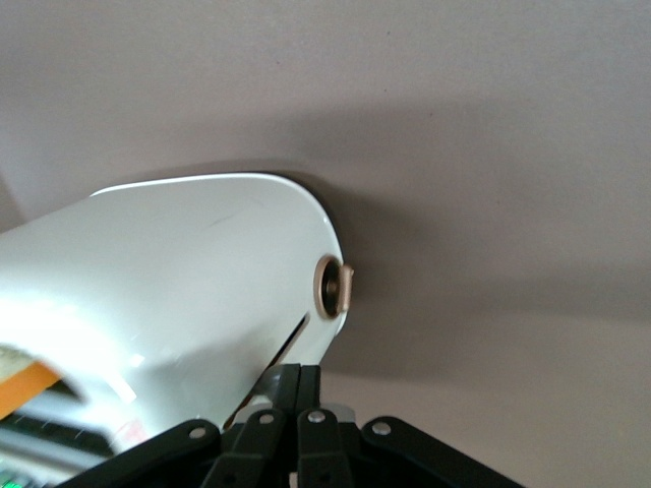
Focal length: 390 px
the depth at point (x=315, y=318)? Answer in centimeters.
21.6 centimeters, roughly.
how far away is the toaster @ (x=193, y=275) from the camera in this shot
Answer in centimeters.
The depth is 16.0 centimeters.
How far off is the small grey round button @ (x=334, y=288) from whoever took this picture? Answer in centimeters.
Roughly 22.9 centimeters.
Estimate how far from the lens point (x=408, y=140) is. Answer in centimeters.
Maybe 22.2 centimeters.
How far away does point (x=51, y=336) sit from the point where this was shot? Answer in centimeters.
I'd estimate 13.7 centimeters.
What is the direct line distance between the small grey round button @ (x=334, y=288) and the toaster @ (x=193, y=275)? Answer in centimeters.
That's roughly 9.1 centimeters.
